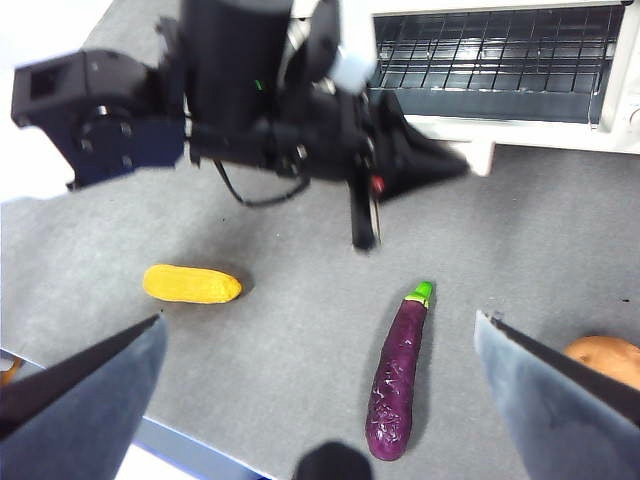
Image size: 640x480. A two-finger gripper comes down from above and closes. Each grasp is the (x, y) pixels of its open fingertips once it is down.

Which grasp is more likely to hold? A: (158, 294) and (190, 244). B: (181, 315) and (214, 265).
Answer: B

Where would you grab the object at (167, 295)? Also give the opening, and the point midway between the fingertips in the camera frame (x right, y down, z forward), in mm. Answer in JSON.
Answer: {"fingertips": [[190, 312], [206, 267]], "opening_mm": 60, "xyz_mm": [-159, 63, 554]}

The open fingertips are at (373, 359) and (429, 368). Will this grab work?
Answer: Yes

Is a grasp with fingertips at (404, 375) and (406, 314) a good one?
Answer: No

